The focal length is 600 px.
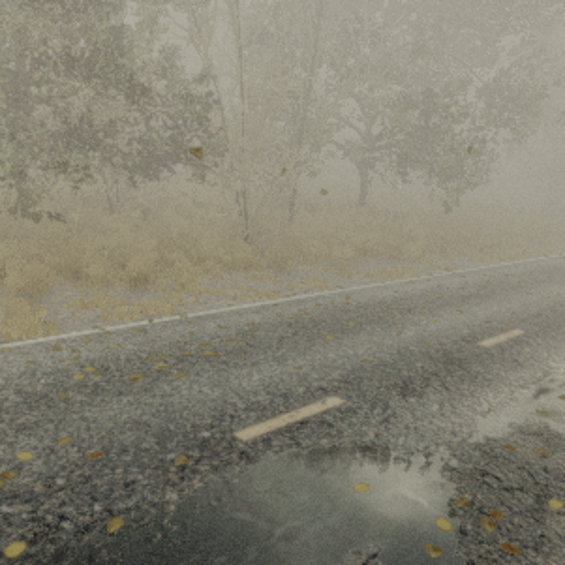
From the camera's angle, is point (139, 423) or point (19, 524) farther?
point (139, 423)

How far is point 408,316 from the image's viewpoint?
1028 cm

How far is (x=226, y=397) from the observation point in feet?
20.5

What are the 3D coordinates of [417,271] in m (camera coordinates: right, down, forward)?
(3.49, -0.17, 15.45)

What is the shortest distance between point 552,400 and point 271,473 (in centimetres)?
409

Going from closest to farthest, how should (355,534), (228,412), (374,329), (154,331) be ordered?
(355,534) → (228,412) → (154,331) → (374,329)

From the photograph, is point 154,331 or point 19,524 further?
point 154,331

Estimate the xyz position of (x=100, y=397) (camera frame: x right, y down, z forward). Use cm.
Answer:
(-181, 119, 600)

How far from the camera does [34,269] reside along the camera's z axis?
9980 millimetres

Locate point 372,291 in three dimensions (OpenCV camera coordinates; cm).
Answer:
(184, 28, 1217)

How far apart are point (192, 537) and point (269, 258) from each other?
1089 centimetres

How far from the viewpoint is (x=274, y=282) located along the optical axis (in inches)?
502

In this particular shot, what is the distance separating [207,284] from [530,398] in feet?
22.9

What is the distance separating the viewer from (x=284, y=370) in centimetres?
715

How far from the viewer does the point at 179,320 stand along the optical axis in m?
9.11

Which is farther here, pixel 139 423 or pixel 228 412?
pixel 228 412

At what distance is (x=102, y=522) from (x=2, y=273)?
8.11 m

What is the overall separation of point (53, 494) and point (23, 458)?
589 mm

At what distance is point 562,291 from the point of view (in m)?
13.8

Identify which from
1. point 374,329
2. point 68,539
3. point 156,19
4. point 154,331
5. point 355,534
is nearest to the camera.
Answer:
point 68,539

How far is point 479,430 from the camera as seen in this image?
5992mm

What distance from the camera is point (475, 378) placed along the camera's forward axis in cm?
751
